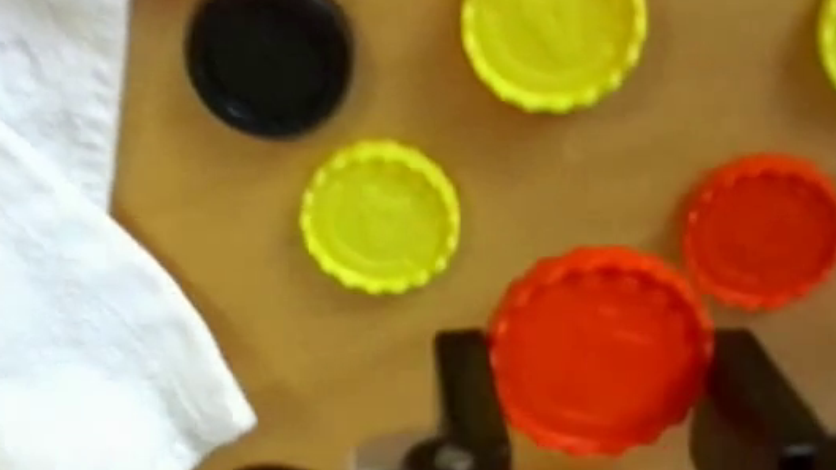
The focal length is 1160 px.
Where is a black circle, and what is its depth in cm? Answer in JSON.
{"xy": [268, 32], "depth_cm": 21.6}
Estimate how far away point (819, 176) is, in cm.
22.1
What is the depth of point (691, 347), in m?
0.167
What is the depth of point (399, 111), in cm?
22.7
